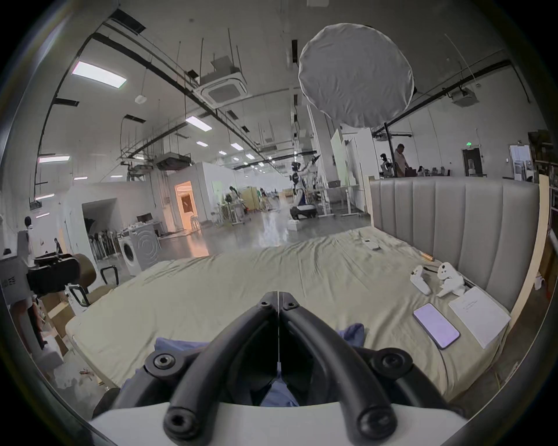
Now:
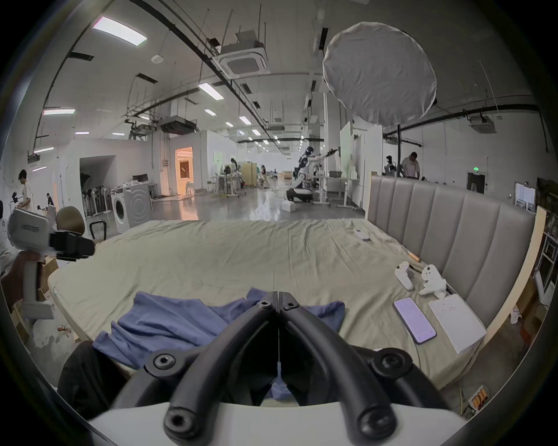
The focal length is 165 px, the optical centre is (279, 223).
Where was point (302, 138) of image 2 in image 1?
[295, 154]
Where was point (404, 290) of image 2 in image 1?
[423, 296]
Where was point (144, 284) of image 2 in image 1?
[163, 330]
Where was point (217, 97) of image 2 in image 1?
[206, 128]
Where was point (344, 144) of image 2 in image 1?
[337, 152]
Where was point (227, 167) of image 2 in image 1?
[228, 196]
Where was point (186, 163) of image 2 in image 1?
[188, 198]
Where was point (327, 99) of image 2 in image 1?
[312, 110]
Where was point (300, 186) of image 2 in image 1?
[302, 203]
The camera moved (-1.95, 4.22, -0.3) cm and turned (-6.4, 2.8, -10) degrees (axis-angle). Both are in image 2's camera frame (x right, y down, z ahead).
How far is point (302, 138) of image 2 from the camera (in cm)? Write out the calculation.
In image 1: (295, 154)
Lens distortion: too large to triangulate
Depth by eye ≈ 694.1 cm
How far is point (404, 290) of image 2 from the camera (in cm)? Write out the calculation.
In image 1: (423, 296)
Lens distortion: too large to triangulate
Depth by eye ≈ 41.9 cm
